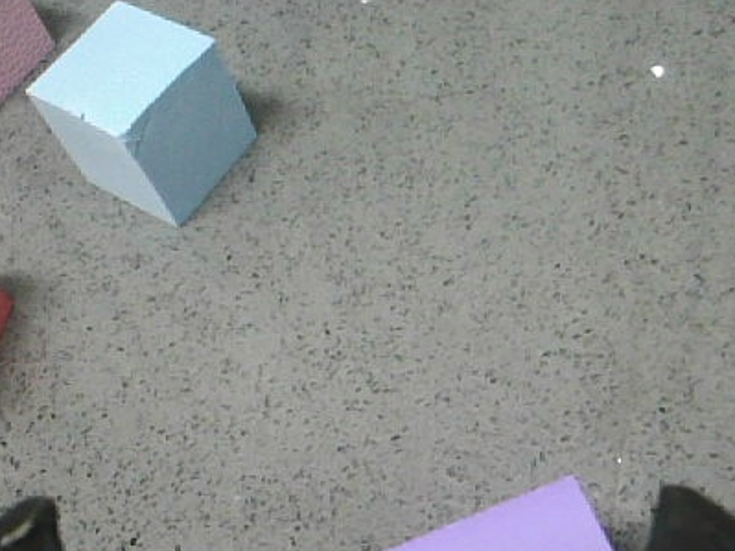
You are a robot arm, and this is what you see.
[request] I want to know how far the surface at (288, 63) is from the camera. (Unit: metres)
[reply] about 0.452 metres
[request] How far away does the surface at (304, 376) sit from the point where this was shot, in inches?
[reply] about 14.0 inches
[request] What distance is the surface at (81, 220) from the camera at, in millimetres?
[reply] about 420 millimetres
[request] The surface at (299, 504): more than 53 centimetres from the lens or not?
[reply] no
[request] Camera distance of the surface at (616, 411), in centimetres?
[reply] about 32.5 centimetres
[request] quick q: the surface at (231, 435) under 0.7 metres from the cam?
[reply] yes
